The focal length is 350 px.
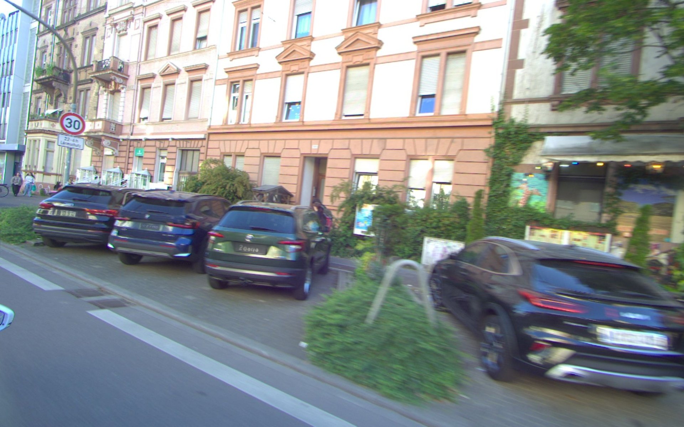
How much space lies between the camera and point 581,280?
136 inches

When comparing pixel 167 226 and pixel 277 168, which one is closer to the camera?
pixel 167 226

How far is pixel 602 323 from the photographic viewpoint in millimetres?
3121

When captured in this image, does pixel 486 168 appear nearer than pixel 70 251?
No

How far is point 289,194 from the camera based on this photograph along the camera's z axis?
1499cm

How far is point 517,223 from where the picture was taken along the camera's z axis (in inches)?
416

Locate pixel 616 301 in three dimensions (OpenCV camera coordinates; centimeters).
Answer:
(247, 69, 318)

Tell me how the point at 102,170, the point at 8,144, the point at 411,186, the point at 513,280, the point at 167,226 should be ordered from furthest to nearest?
the point at 8,144
the point at 102,170
the point at 411,186
the point at 167,226
the point at 513,280

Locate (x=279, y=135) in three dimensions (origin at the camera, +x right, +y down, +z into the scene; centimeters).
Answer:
(-291, -380, 1588)

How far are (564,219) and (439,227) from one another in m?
3.56

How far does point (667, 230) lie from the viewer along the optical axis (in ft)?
29.4

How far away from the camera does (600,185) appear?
9.91 metres

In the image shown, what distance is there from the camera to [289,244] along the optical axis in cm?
560

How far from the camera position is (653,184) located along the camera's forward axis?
9.05 meters

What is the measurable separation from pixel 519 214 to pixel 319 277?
640 cm

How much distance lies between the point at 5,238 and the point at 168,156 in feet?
40.1

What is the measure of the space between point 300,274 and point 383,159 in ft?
27.3

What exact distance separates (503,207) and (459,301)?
5.26m

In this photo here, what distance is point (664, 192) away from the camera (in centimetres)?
905

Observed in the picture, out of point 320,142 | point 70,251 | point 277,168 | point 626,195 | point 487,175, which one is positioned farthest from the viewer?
point 277,168

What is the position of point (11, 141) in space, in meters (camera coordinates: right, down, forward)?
(-31.77, -7.53, 33.63)

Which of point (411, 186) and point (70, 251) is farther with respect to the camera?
point (411, 186)

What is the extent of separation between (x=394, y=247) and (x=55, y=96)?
3347 cm
